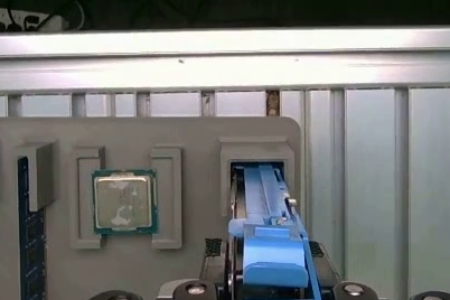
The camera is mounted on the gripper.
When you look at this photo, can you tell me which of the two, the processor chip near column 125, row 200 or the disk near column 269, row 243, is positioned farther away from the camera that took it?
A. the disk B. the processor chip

B

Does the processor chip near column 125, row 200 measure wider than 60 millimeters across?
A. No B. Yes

A

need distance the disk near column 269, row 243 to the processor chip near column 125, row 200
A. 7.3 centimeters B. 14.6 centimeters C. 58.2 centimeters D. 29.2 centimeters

B

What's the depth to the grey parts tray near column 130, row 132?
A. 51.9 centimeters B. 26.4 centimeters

B

